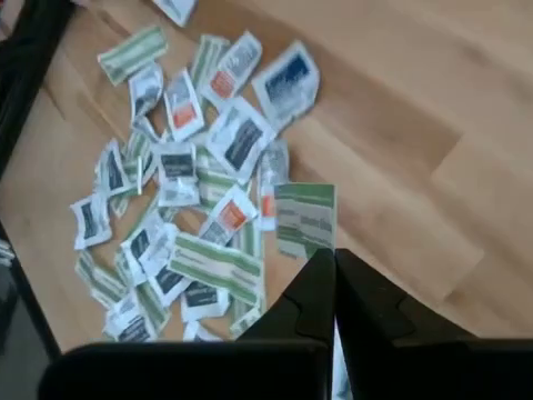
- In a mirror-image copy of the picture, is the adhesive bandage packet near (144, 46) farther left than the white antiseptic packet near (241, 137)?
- no
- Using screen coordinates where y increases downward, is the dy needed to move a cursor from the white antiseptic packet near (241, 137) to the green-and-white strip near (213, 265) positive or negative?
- positive
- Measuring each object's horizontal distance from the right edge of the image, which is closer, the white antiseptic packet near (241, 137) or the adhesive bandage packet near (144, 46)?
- the white antiseptic packet
